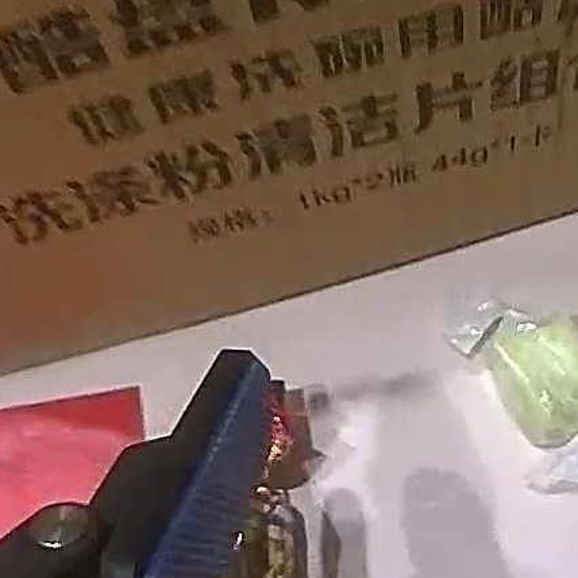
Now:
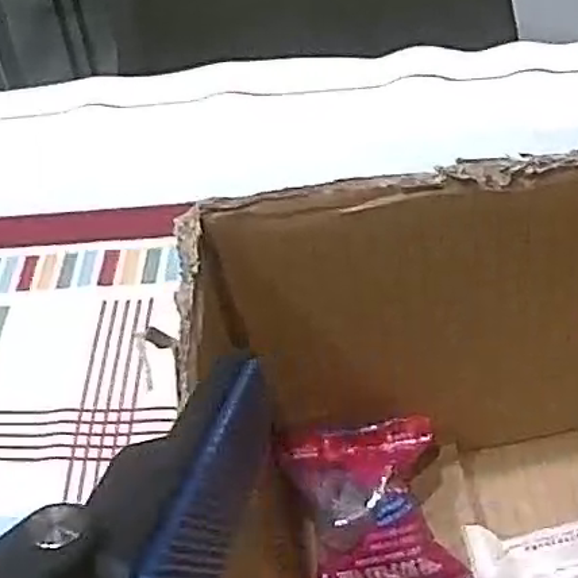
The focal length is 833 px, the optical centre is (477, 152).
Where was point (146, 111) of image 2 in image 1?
out of view
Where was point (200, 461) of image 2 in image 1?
on the gripper
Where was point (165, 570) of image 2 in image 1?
on the gripper
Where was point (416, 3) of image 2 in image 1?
out of view
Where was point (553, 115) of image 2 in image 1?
out of view
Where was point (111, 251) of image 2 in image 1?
out of view
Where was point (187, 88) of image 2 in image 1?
out of view
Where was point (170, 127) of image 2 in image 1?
out of view
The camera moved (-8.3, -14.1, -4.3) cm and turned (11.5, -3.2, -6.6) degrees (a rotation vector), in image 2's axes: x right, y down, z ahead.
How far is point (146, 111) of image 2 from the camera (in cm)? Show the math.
Match in image 1: out of view, so can't triangulate
Depth: about 51.1 cm
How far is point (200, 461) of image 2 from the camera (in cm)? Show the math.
Match in image 1: it moves with the camera, so can't triangulate
Depth: about 9.1 cm
